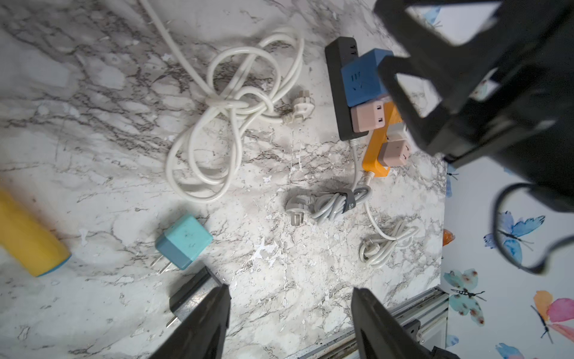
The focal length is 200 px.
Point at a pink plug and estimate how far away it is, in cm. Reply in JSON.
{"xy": [367, 119], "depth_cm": 32.7}
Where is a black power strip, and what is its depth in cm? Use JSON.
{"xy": [337, 93], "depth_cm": 35.8}
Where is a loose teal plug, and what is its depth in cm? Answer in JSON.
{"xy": [182, 240], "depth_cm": 22.2}
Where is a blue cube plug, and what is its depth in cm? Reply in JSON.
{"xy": [362, 81], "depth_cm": 31.0}
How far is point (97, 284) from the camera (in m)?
0.205
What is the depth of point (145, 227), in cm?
22.6
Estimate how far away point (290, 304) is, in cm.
33.4
